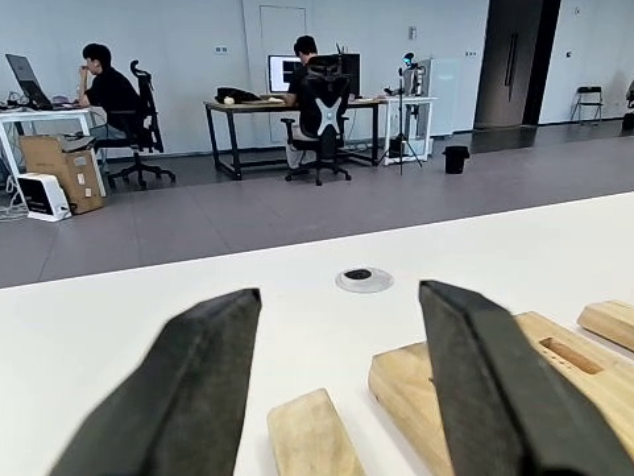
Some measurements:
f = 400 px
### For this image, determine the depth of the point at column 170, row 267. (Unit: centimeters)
42.9

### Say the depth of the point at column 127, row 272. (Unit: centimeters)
41.8

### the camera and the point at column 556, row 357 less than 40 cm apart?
Yes

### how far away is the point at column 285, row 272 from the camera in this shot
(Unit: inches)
16.4

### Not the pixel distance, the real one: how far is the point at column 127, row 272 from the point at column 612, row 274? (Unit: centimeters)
48.9

